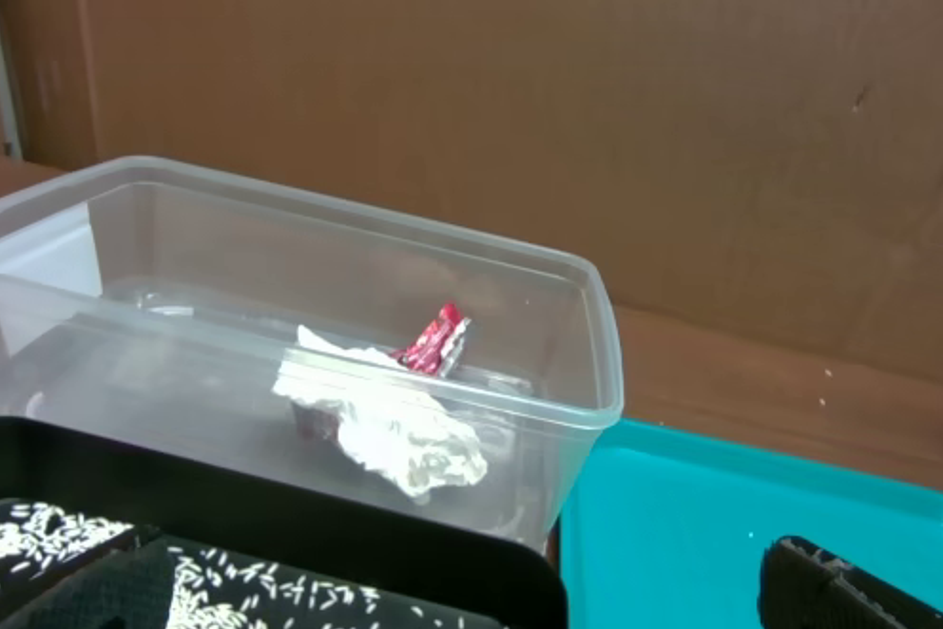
I need to center on the teal tray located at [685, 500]. Shift left or right?
Right.
Work out how far the teal tray is from the camera's viewpoint. (in inches)
14.9in.
